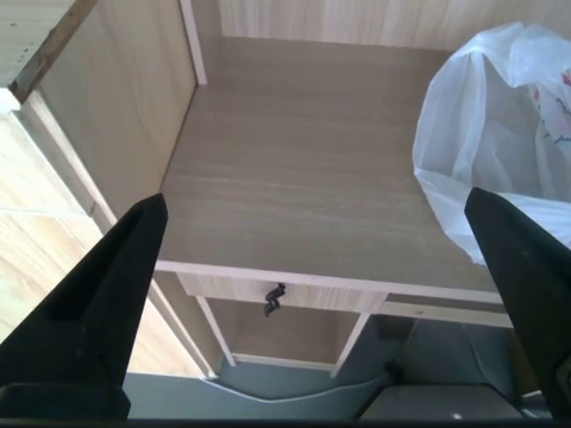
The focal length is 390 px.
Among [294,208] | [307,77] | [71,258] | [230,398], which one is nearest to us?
[71,258]

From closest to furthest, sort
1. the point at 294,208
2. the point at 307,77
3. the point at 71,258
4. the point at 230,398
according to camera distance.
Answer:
the point at 71,258 → the point at 294,208 → the point at 307,77 → the point at 230,398

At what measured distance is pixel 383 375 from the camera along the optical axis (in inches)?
41.80

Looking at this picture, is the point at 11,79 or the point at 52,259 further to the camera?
the point at 52,259

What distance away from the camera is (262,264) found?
1.516 feet

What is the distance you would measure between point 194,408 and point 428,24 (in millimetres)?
1019

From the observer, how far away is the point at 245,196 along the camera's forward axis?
518 millimetres

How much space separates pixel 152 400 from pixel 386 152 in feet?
2.90

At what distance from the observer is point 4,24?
0.28 meters

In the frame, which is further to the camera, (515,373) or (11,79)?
(515,373)

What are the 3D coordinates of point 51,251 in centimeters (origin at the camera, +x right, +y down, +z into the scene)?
(-26.2, 4.2, 43.0)

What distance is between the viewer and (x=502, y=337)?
3.719 feet

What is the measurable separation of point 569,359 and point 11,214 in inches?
17.09

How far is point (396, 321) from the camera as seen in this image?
115.2 centimetres

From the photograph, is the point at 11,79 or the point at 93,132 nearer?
the point at 11,79

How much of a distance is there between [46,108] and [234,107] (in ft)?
1.19

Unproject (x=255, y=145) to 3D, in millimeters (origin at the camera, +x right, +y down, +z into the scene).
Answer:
(-44, -99, 570)

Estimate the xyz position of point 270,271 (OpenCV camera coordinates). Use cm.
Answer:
(-1.7, 6.8, 45.8)

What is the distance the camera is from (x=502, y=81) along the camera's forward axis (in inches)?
22.97

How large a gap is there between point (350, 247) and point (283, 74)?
1.132 ft

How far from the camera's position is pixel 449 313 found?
22.10 inches

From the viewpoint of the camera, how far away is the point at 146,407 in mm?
1005

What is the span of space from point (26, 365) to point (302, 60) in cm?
69.1
